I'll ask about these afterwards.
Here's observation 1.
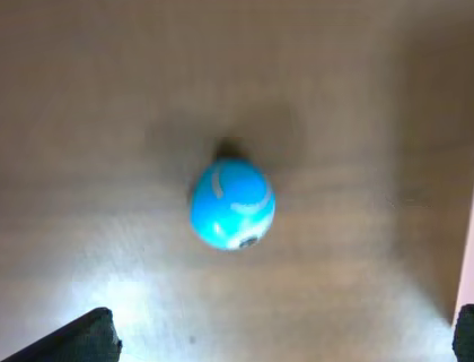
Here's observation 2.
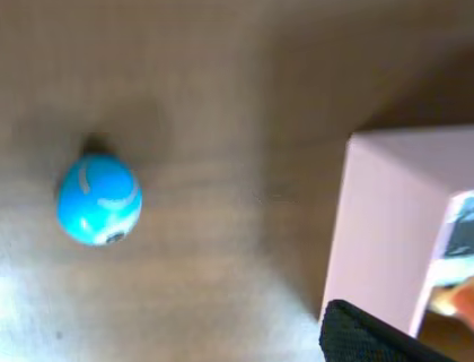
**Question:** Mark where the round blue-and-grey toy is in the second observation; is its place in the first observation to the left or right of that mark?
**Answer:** right

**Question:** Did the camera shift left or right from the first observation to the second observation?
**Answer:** right

